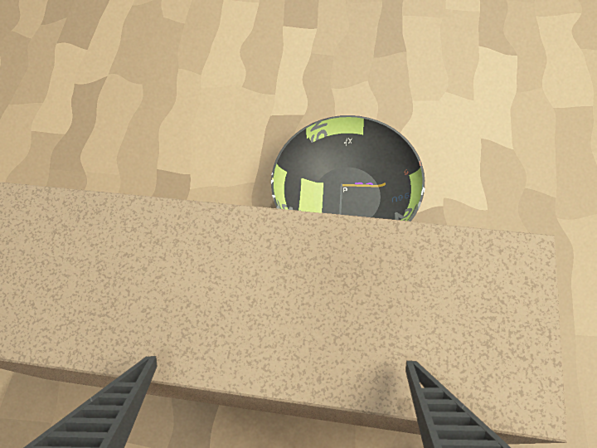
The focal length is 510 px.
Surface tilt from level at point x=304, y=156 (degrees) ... 42
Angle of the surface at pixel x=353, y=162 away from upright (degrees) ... 58
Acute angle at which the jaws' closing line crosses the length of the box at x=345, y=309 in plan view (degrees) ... 7
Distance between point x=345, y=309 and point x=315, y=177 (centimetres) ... 16
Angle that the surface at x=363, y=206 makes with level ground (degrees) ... 0
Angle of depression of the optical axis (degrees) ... 66
